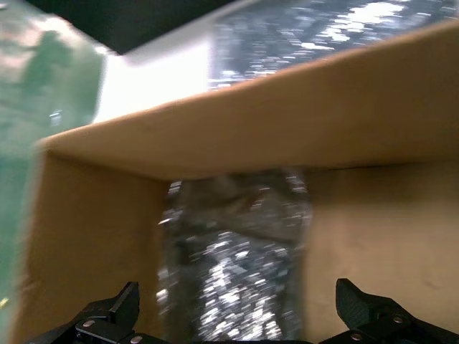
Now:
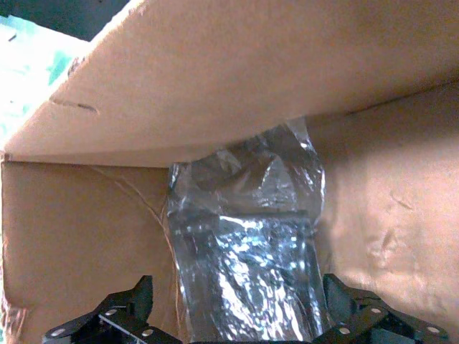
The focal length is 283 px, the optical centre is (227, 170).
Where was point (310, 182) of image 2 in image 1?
[297, 217]
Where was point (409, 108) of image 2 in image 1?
[379, 175]
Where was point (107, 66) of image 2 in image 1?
[188, 109]
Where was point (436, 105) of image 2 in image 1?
[398, 177]
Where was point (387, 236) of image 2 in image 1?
[349, 270]
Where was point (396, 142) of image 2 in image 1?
[366, 199]
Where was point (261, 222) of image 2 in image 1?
[248, 243]
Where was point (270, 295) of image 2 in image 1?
[245, 307]
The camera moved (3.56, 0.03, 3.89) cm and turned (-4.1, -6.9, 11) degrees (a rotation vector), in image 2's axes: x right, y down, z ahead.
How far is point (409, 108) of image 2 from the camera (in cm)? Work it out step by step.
Match in image 1: (379, 175)
Lens distortion: small
Without the rotation = (379, 175) rotated by (4.1, 6.9, -11) degrees = (423, 119)
Disparity in x = 423 - 409 = 14 px
Pixels from centre = 423 - 227 = 196 px
Depth = (focal length · move right - pixels from centre · move ahead) / disparity = (283 · 3.56 - 196 · 3.89) / 14 = (1007.48 - 762.44) / 14 = 245.04 / 14 = 17.5 cm
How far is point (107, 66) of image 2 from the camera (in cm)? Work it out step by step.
Match in image 1: (188, 109)
Lens distortion: small
Without the rotation = (188, 109) rotated by (4.1, 6.9, -11) degrees = (209, 94)
Disparity in x = 209 - 107 = 102 px
Pixels from centre = 209 - 227 = -18 px
Depth = (focal length · move right - pixels from centre · move ahead) / disparity = (283 · 3.56 - (-18) · 3.89) / 102 = (1007.48 - (-70.02)) / 102 = 1077.5 / 102 = 10.6 cm
